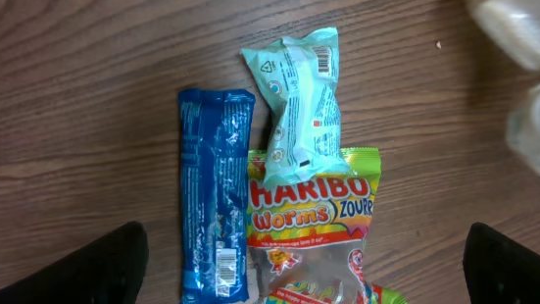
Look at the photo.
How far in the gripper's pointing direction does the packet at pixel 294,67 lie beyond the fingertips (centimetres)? 17
